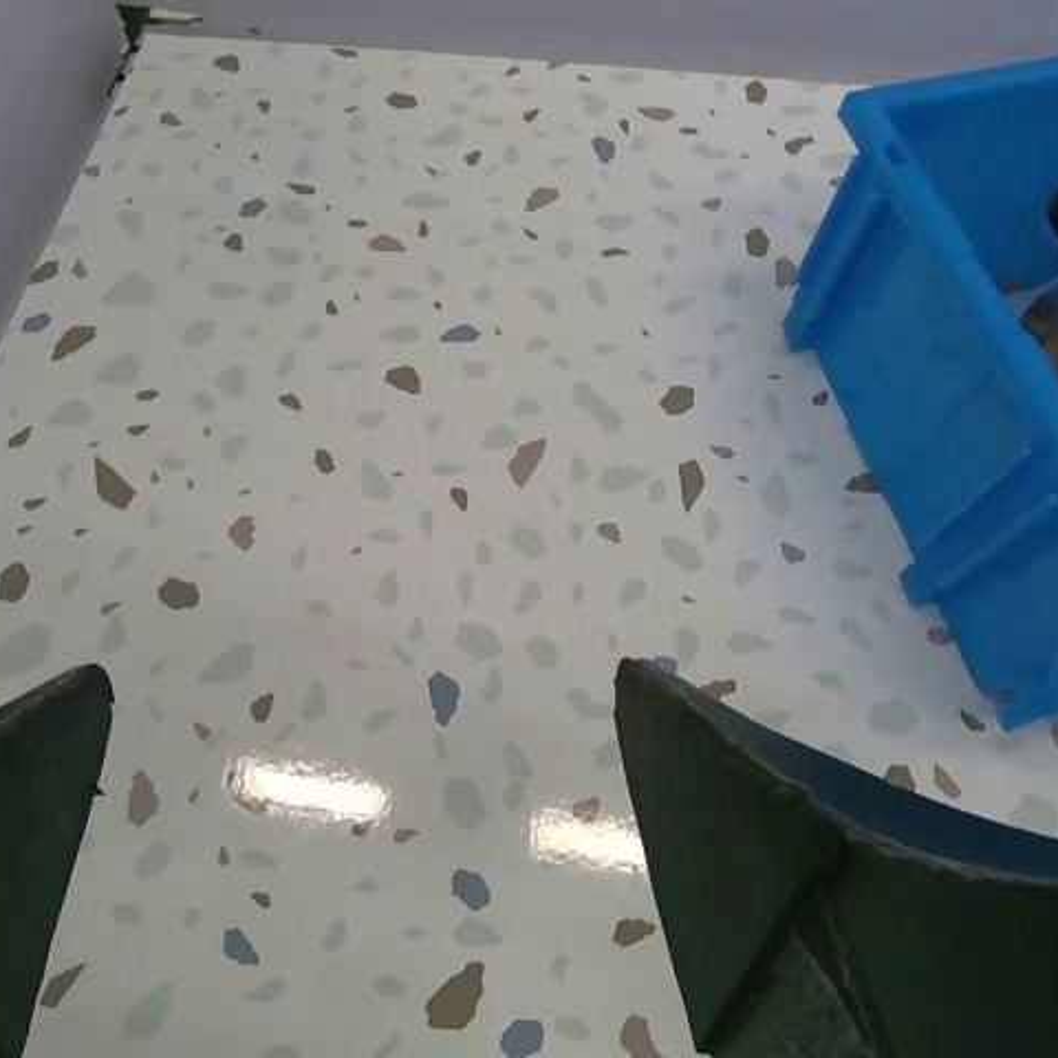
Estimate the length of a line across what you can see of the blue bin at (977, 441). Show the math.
Physical span: about 21.4 cm
Opposite edges: (943, 78), (943, 618)
Apparent span = 618 - 78 = 540 px
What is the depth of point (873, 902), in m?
0.07
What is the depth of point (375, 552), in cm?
37.9
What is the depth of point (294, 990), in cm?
30.4
